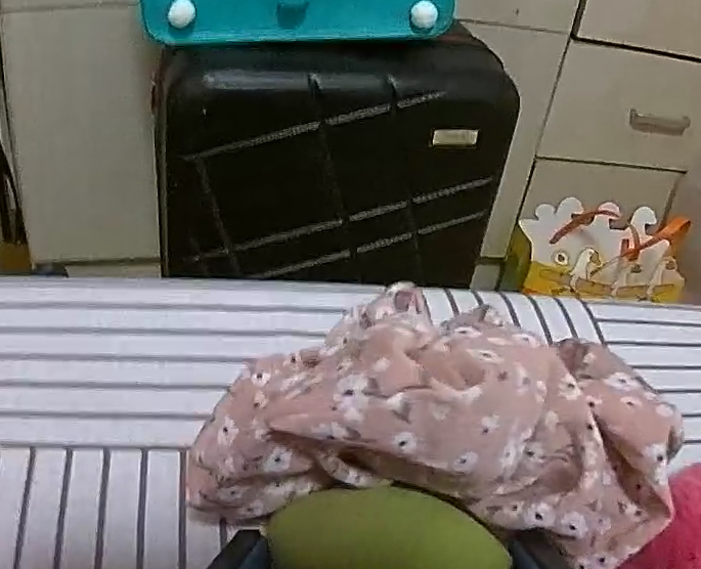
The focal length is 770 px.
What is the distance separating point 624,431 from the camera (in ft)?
0.412

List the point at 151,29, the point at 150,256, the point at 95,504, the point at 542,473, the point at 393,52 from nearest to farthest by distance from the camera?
the point at 542,473, the point at 95,504, the point at 151,29, the point at 393,52, the point at 150,256

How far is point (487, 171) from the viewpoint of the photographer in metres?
0.761

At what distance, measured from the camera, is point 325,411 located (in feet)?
0.413

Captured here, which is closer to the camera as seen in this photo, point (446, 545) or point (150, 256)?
point (446, 545)

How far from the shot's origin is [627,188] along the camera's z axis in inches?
42.61

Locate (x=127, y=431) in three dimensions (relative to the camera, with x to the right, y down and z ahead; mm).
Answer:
(-59, 37, 191)

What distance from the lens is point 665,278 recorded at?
1024 mm

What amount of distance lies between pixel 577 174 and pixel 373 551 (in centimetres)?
100.6

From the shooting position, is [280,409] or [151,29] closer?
[280,409]

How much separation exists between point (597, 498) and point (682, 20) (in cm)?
96.0

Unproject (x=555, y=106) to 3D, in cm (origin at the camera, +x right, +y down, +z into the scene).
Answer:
(26.9, -24.1, 97.7)

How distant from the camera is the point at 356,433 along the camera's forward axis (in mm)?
123

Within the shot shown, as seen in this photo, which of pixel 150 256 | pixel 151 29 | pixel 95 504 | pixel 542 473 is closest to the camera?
pixel 542 473

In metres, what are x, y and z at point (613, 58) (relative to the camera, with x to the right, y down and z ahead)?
(0.340, -0.304, 0.935)

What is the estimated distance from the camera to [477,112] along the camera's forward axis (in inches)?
28.12

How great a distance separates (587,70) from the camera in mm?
943

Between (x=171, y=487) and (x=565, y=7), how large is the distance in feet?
2.822

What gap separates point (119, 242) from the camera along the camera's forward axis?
1002mm

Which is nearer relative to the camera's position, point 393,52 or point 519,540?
point 519,540

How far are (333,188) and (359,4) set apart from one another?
0.586ft

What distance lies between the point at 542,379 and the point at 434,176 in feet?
2.089
